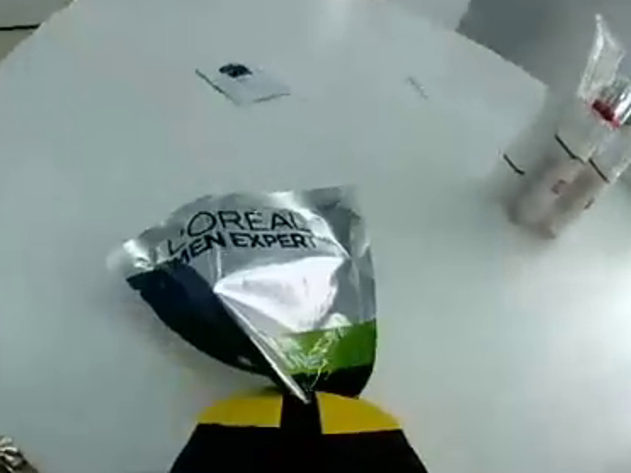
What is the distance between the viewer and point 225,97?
9.71 inches

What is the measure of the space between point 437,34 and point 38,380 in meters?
0.917

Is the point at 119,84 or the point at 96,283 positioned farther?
the point at 119,84

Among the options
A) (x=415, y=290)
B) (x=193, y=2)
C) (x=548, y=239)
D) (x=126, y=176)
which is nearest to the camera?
(x=126, y=176)

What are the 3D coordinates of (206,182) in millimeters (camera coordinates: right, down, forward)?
(-59, -29, 187)

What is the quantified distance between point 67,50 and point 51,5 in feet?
7.522

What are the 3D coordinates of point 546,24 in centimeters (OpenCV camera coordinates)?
(191.9, -168.2, 209.4)

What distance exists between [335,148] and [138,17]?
0.279 m

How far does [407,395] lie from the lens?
0.149 meters

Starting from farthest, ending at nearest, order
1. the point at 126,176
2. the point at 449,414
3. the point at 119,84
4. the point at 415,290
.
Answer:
1. the point at 119,84
2. the point at 415,290
3. the point at 126,176
4. the point at 449,414

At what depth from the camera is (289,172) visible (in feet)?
0.707

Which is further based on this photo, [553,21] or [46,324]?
[553,21]

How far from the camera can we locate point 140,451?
0.320 ft

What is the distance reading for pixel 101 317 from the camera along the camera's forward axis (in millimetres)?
121

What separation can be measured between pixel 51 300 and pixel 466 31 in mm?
3793

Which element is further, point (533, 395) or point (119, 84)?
point (119, 84)

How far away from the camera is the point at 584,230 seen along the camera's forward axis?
0.345m

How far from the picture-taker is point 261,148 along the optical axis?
0.221 metres

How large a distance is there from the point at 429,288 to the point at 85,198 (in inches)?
7.47

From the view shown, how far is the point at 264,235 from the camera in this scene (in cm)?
12.6

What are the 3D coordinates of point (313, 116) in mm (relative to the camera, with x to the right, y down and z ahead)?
(-1, -93, 268)

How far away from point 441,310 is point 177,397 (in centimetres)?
14.1

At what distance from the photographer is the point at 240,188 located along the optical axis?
0.635 ft
